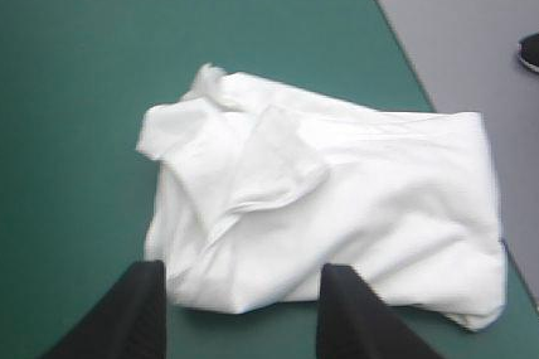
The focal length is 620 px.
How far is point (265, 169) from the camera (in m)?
0.468
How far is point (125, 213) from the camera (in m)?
0.501
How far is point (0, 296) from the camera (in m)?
0.477
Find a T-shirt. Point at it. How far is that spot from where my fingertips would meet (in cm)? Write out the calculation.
Where the fingertips would meet: pixel (241, 307), depth ≈ 12.2 cm
T-shirt: pixel (336, 212), depth ≈ 46.1 cm
Ahead = object depth - fingertip depth = 46.1 - 12.2 = 33.9 cm
Right of the fingertips ≈ 7.5 cm
Down from the fingertips ≈ 1.9 cm
Distance = √(ahead² + right² + down²) = √(33.9² + 7.5² + 1.9²) = 34.8 cm
